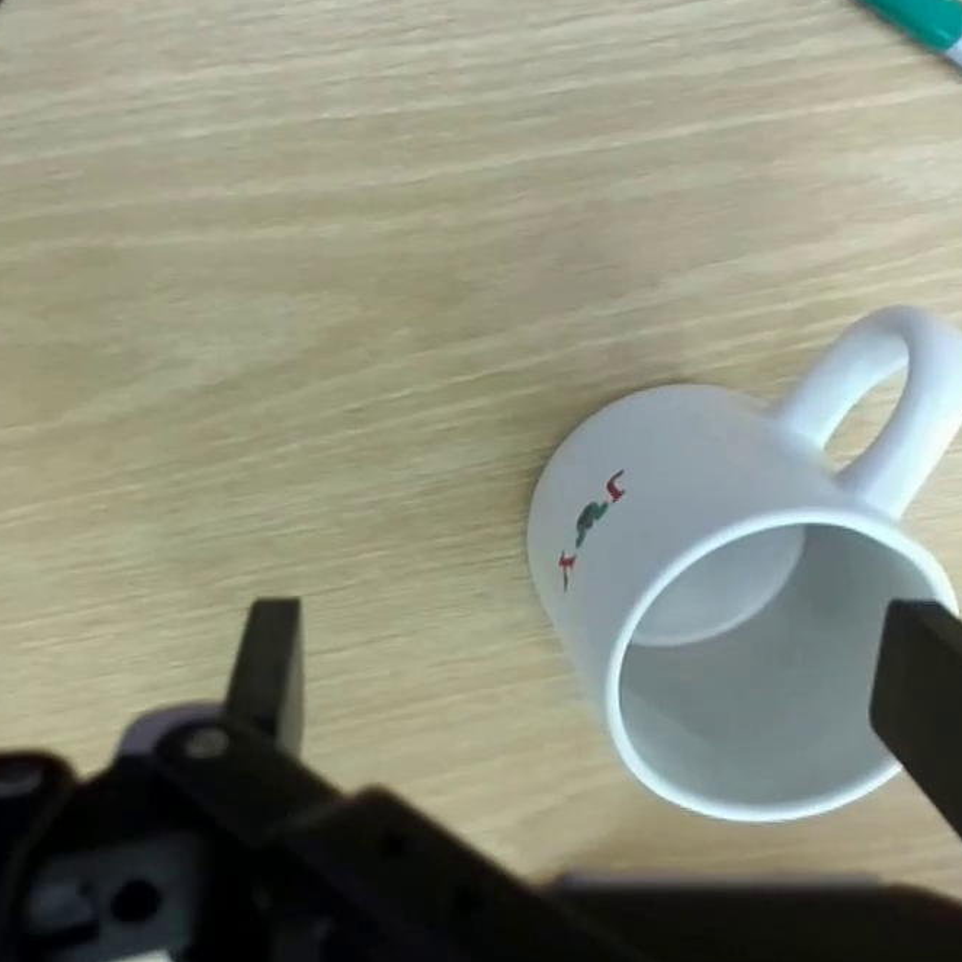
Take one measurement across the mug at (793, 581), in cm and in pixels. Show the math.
Real span ≈ 12.1 cm
Opposite edges: (729, 392), (865, 794)
Apparent span = √((865 − 729)² + (794 − 392)²) = 424 px
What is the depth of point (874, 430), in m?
0.353
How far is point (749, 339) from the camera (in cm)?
34.1
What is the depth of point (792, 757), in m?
0.304
